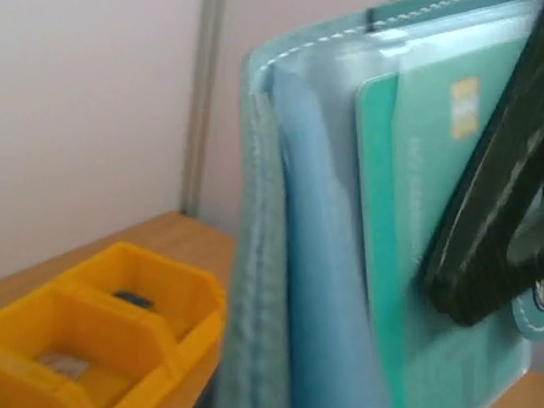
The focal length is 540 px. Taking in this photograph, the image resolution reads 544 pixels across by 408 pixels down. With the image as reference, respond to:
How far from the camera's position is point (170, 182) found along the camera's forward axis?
972 mm

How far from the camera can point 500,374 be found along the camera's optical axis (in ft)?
0.42

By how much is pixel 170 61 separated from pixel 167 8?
8.4cm

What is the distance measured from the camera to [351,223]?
0.278 feet

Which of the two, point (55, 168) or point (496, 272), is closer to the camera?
point (496, 272)

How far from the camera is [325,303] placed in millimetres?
72

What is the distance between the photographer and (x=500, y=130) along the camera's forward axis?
9.9 cm

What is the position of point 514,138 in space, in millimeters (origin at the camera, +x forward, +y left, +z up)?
(97, -45, 12)

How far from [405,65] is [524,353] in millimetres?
85

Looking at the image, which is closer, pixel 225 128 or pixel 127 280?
pixel 127 280

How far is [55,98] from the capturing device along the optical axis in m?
0.70

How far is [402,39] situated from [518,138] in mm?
29

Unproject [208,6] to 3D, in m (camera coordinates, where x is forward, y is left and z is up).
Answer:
(0.872, 0.104, 0.326)

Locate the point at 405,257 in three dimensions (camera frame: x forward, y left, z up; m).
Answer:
(0.097, -0.024, -0.009)

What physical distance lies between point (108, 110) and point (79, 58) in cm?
9.8

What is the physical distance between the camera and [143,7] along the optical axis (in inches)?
30.41

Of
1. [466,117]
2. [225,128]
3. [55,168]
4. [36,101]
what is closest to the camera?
[466,117]

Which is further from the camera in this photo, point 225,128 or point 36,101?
point 225,128

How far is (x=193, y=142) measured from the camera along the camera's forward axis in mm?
967

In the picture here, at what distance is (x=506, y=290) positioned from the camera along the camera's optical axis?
0.10 meters

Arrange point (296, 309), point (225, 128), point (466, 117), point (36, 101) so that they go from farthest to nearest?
point (225, 128) → point (36, 101) → point (466, 117) → point (296, 309)

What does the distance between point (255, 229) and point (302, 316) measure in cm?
1.3
